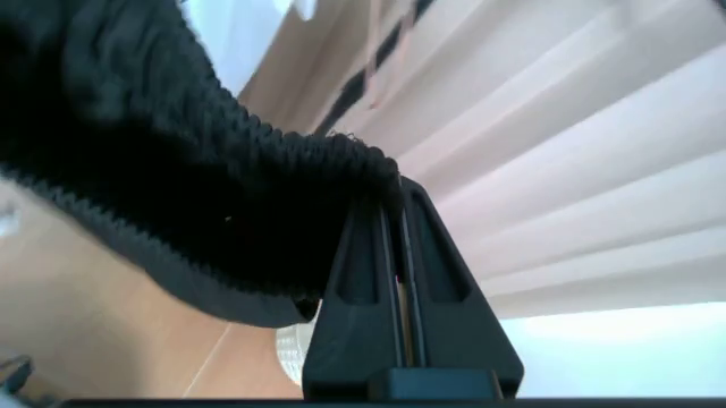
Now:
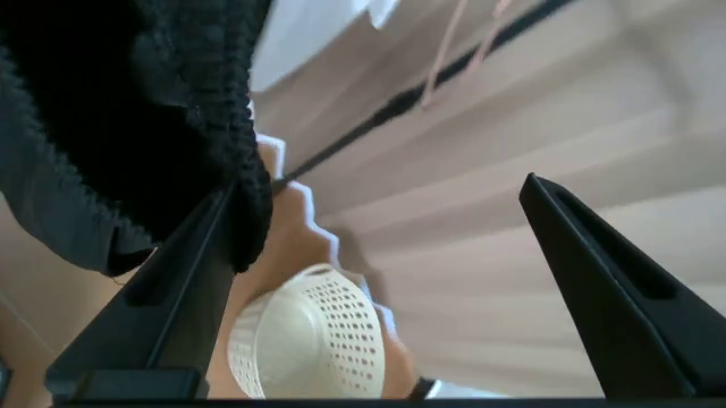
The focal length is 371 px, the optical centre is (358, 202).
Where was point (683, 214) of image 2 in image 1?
[654, 104]
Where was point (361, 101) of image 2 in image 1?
[321, 89]
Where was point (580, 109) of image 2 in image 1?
[527, 33]
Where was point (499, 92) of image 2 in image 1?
[446, 41]
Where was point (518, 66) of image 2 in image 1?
[456, 10]
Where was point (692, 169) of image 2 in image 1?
[650, 58]
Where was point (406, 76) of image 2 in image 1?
[354, 53]
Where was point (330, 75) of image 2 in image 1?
[283, 74]
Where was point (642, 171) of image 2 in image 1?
[604, 75]
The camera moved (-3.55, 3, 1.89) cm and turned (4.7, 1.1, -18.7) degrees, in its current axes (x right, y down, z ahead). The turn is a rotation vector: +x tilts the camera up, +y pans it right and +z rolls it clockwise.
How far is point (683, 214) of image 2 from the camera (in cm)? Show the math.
Same point in image 1: (654, 104)
Lens distortion: small
Without the rotation = (654, 104) rotated by (-4.7, -1.1, 18.7) degrees = (651, 233)
Shift in x = 651 - 683 = -32 px
Pixels from centre = 651 - 358 = 293 px
Depth = (focal length × move right - pixels from centre × move ahead) / shift = (371 × (-3.55) - 293 × 1.89) / (-32) = (-1317.05 - 553.77) / (-32) = -1870.82 / (-32) = 58.5 cm
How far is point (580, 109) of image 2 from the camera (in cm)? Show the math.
Same point in image 1: (527, 33)
Lens distortion: small
Without the rotation = (527, 33) rotated by (-4.7, -1.1, 18.7) degrees = (553, 128)
Shift in x = 553 - 580 = -27 px
Pixels from centre = 553 - 358 = 195 px
Depth = (focal length × move right - pixels from centre × move ahead) / shift = (371 × (-3.55) - 195 × 1.89) / (-27) = (-1317.05 - 368.55) / (-27) = -1685.6 / (-27) = 62.4 cm
